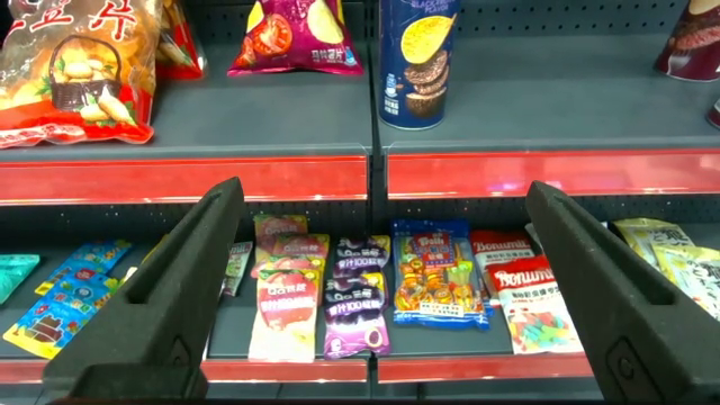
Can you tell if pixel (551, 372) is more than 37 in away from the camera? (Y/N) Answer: N.
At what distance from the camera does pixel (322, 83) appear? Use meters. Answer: About 0.436 m.
